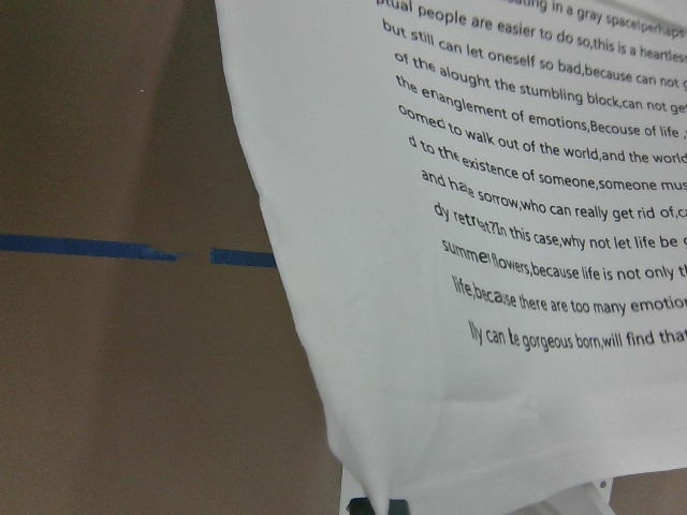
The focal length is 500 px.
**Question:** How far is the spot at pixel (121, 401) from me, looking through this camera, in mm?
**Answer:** The spot at pixel (121, 401) sits about 315 mm away.

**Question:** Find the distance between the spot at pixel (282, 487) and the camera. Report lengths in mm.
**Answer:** It's roughly 340 mm from the lens.

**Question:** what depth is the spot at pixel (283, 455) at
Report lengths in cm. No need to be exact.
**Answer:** Close to 34 cm.

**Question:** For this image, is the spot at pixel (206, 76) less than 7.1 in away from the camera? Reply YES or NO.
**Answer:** NO.

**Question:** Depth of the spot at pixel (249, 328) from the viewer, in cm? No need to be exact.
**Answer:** Depth: 34 cm.

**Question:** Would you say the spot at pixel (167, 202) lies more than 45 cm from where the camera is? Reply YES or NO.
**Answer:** NO.

